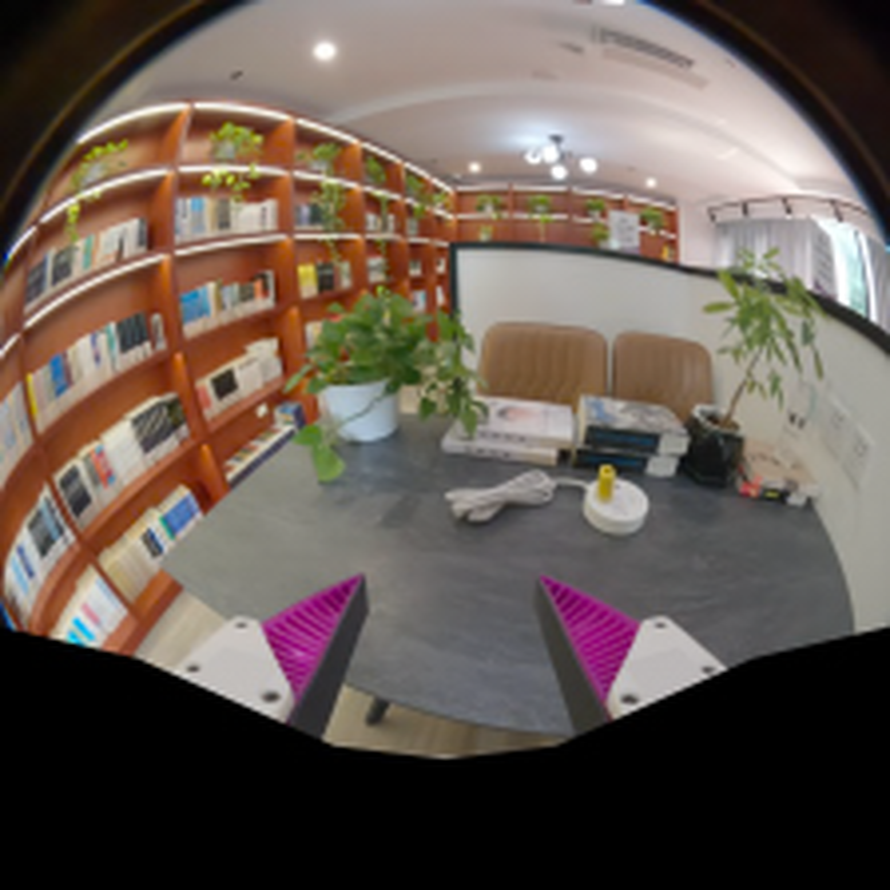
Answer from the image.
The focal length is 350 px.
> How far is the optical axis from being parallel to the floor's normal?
60°
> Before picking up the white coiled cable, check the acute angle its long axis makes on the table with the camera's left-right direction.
18°
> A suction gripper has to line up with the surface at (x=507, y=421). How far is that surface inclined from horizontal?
1°
